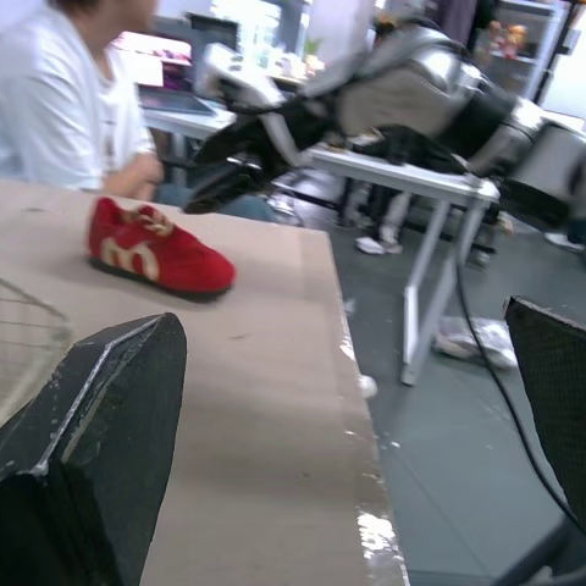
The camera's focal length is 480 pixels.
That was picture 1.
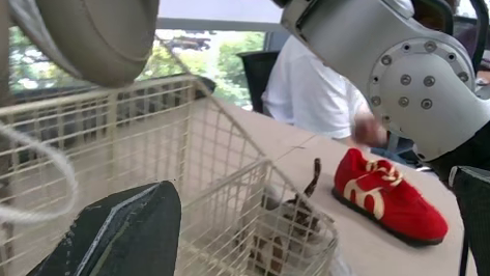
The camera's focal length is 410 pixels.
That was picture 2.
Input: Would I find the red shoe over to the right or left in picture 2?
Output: right
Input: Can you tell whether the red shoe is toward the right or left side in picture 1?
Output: left
